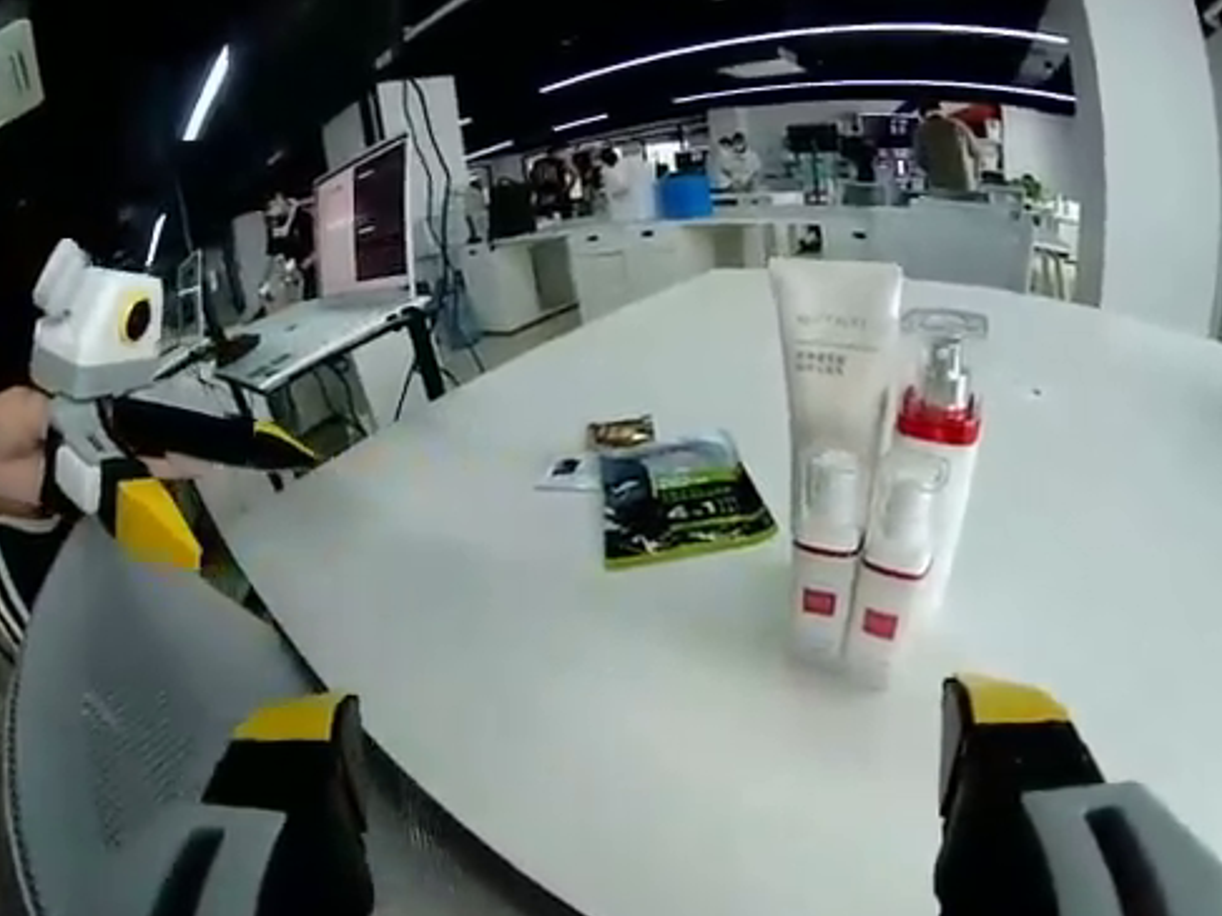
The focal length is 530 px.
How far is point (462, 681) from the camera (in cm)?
26.6
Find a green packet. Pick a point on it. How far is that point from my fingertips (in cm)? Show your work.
Where the fingertips would meet: pixel (694, 674), depth ≈ 12.8 cm
Green packet: pixel (681, 498), depth ≈ 39.4 cm
Forward = object depth - fingertip depth = 39.4 - 12.8 = 26.6 cm
Right of the fingertips ≈ 1.2 cm
Down from the fingertips ≈ -2.6 cm
Straight-line distance = √(forward² + right² + down²) = √(26.6² + 1.2² + (-2.6)²) = 26.8 cm
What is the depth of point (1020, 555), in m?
0.281
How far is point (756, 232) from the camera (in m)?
3.147
